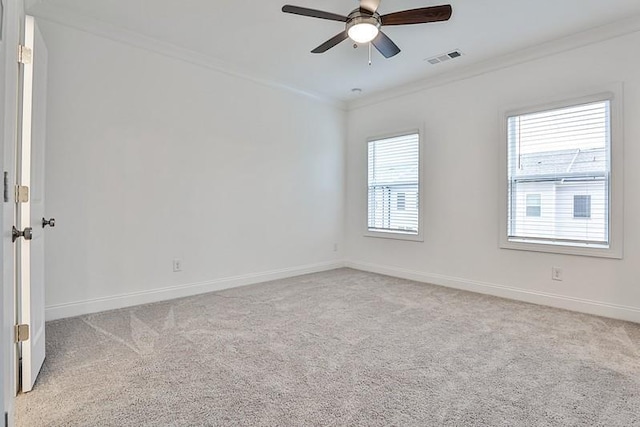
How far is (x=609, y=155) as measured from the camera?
10.3ft

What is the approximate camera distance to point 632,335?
2693 mm

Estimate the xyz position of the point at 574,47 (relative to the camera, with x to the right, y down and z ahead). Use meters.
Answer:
(2.44, -1.59, 3.33)

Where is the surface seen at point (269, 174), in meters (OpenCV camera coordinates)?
(-0.66, -0.51, 4.52)

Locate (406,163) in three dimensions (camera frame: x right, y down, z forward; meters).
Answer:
(1.19, -0.69, 4.77)

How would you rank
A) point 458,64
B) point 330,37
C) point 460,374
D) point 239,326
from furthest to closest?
point 458,64 → point 330,37 → point 239,326 → point 460,374

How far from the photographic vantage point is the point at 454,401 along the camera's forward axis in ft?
5.83

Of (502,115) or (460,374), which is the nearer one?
(460,374)

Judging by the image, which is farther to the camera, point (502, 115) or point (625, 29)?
point (502, 115)

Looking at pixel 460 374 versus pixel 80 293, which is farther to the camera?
pixel 80 293

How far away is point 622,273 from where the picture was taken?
308 centimetres

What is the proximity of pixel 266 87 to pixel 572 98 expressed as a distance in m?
3.34

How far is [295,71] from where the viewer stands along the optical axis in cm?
423

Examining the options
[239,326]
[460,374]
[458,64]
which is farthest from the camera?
[458,64]

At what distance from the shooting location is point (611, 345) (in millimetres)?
2506

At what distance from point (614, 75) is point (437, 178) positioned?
1.90 m

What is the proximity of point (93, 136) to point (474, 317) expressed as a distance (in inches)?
150

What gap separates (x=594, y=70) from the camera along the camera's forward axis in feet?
10.6

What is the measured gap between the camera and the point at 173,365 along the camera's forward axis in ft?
7.05

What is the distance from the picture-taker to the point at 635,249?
119 inches

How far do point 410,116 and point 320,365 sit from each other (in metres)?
3.58

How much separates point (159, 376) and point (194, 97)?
2.87 m

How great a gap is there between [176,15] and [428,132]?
310cm
